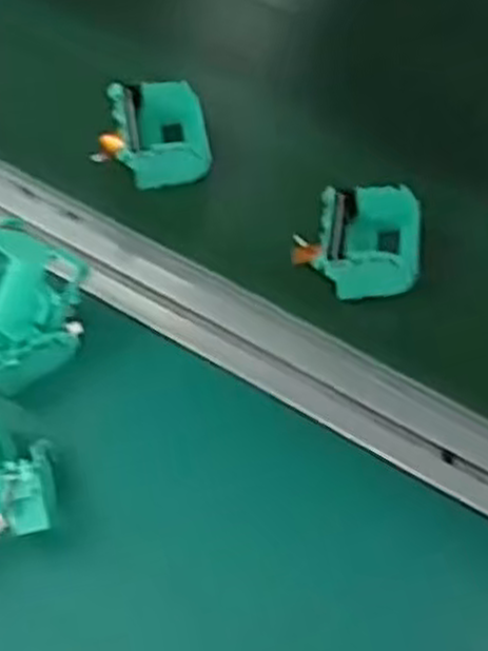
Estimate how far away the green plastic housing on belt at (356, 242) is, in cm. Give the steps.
Edge pixels: (292, 237), (420, 237)
True span ≈ 8.2 cm
Span in the image = 420 - 292 = 128 px
Focal length ≈ 830 px
Distance = focal length × true span / span in the image = 830 × 8.2 / 128 = 53.2 cm
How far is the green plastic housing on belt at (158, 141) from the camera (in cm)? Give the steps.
Edge pixels: (90, 155), (212, 154)
True span ≈ 8.6 cm
Span in the image = √((212 - 90)² + (155 - 154)²) = 122 px
Distance = focal length × true span / span in the image = 830 × 8.6 / 122 = 58.5 cm
